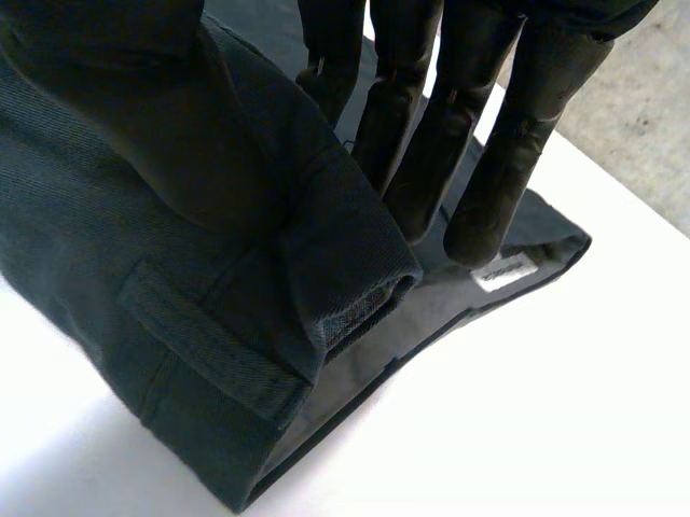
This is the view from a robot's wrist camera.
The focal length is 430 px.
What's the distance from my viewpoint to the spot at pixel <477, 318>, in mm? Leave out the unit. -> 242
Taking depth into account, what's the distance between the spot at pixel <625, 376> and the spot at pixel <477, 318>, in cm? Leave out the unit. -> 11.8
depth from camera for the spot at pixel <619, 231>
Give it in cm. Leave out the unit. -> 45.6
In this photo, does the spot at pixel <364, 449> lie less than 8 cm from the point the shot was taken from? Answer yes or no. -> No.
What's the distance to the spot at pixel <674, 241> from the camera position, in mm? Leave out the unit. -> 527
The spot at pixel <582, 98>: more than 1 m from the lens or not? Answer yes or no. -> No.
